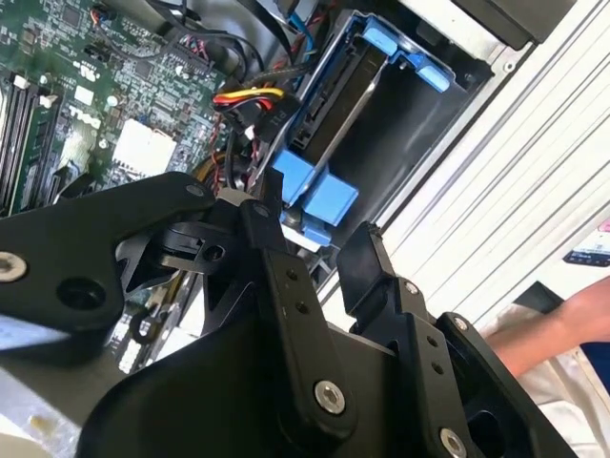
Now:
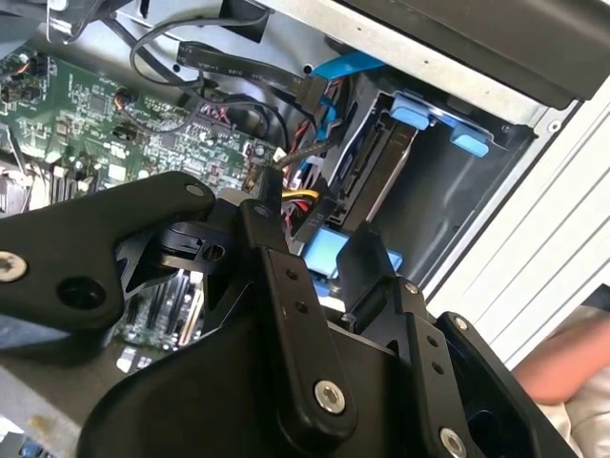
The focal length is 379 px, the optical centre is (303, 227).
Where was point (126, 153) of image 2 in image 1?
[96, 76]
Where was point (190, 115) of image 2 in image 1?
[167, 45]
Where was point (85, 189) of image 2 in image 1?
[47, 106]
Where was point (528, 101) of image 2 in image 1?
[489, 36]
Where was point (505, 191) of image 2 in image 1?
[460, 128]
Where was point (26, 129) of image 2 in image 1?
out of view
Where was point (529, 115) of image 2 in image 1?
[488, 51]
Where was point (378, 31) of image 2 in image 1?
out of view
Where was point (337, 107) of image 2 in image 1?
[315, 40]
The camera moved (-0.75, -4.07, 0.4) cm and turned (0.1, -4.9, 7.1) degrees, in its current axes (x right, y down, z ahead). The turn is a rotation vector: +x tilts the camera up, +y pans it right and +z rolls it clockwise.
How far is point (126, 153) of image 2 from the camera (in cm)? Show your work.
Same point in image 1: (96, 76)
Lens distortion: small
Without the rotation = (96, 76) rotated by (-0.1, 4.9, -7.1) degrees = (120, 107)
Parallax in y = 107 - 153 = -46 px
Pixels from centre = 107 - 227 = -120 px
Depth = (focal length * move down - pixels from centre * move ahead) / parallax = (379 * (-4.07) - (-120) * 0.4) / (-46) = (-1542.53 - (-48)) / (-46) = -1494.53 / (-46) = 32.5 cm
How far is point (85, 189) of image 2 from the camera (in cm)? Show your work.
Same point in image 1: (47, 106)
Lens distortion: small
Without the rotation = (47, 106) rotated by (-0.1, 4.9, -7.1) degrees = (80, 142)
Parallax in y = 142 - 189 = -47 px
Pixels from centre = 142 - 227 = -85 px
Depth = (focal length * move down - pixels from centre * move ahead) / parallax = (379 * (-4.07) - (-85) * 0.4) / (-47) = (-1542.53 - (-34)) / (-47) = -1508.53 / (-47) = 32.1 cm
